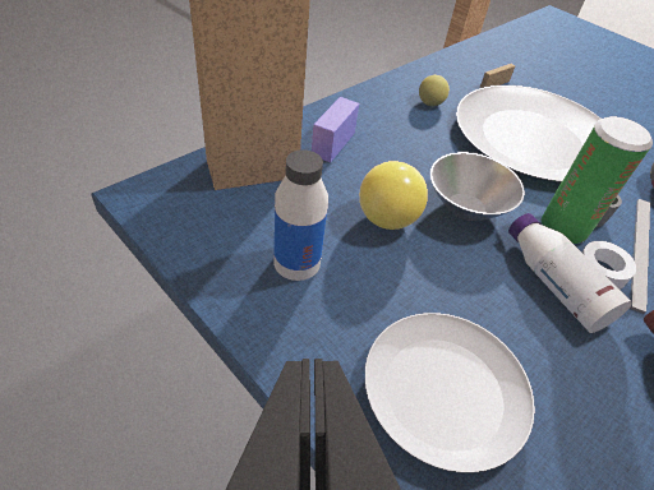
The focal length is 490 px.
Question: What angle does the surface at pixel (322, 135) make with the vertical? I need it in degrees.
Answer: 1°

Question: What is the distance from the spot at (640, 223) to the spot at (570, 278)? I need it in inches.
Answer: 7.4 inches

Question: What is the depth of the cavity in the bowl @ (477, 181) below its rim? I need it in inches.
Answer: 1.5 inches

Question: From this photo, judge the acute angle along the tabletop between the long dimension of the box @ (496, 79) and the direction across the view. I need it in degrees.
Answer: 36°

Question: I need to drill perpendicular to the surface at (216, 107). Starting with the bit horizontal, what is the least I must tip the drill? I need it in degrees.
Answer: 0°

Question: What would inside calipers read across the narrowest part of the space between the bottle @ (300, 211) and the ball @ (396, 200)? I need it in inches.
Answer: 2.4 inches

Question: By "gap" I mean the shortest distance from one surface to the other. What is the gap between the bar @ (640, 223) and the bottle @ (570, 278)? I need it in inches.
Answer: 1.3 inches

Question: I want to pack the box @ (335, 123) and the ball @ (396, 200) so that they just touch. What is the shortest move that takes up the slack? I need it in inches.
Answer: 3.0 inches

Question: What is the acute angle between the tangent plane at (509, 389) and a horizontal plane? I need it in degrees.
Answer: 27°

